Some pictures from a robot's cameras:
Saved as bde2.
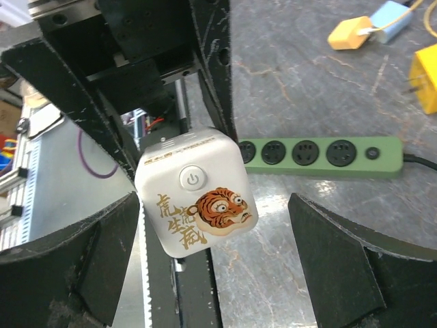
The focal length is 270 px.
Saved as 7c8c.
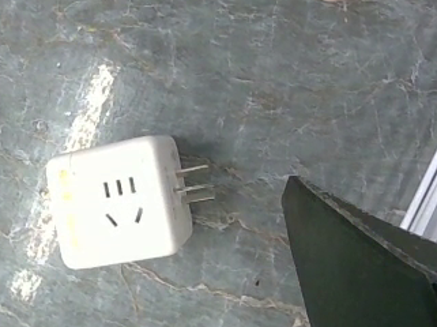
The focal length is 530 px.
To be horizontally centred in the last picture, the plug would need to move right.
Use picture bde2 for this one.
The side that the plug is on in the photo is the right.
